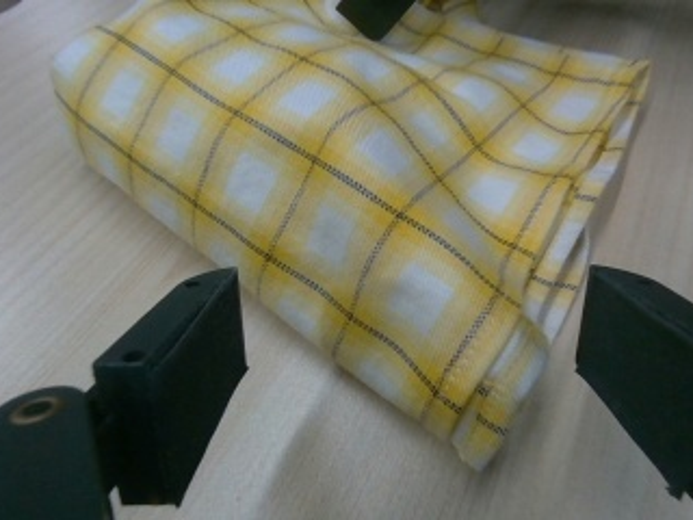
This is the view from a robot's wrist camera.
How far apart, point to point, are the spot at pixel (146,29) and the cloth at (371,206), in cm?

10.6 cm

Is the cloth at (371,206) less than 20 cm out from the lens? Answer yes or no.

yes

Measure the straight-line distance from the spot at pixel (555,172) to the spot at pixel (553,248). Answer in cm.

2.8 cm

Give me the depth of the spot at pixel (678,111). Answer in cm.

18.5 cm

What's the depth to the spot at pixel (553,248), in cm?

13.7 cm

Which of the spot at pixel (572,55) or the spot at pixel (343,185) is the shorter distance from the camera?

the spot at pixel (343,185)

